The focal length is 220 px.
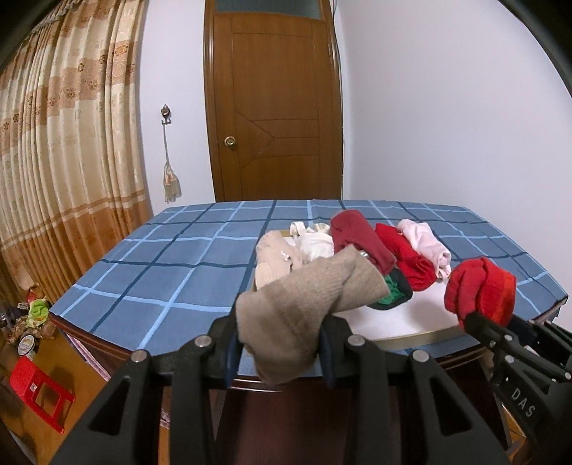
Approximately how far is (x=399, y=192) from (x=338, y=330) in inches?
48.07

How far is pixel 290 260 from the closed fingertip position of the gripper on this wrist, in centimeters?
15.0

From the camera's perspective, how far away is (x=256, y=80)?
3.526 feet

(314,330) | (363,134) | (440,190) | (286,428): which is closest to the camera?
(314,330)

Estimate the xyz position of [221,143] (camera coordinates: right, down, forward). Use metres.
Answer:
(-0.360, -0.620, 1.210)

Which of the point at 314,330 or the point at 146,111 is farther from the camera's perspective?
the point at 146,111

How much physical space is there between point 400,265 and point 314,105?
4.447 ft

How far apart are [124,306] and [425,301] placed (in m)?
0.46

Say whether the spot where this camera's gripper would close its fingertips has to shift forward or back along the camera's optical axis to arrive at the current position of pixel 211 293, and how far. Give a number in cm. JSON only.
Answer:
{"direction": "forward", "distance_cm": 18.0}

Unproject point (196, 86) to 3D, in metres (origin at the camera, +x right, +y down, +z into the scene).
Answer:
(-0.500, -0.950, 0.992)

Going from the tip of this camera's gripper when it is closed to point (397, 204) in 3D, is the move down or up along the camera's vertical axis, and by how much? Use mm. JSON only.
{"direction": "up", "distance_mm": 168}

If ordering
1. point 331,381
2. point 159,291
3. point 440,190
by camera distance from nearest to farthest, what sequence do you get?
1. point 331,381
2. point 159,291
3. point 440,190

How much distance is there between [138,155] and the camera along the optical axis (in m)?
1.04

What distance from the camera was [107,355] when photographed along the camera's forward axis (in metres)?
0.21

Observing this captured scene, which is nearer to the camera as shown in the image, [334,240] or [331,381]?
[331,381]

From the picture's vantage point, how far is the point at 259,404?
0.28 metres

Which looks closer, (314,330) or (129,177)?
(314,330)

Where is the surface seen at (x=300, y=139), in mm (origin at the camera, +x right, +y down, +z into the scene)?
(140, -700, 1330)

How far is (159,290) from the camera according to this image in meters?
0.32

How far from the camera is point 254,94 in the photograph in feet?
3.66

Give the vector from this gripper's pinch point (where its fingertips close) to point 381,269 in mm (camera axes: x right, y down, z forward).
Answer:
(120, -6, 105)

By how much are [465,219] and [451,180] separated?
0.29 m

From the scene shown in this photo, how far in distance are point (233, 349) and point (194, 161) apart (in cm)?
135.3

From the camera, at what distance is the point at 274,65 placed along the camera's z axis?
104.8 centimetres

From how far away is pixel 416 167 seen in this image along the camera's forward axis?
89.6cm

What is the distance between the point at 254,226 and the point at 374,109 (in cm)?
115.1

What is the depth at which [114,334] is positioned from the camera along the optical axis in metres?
0.23
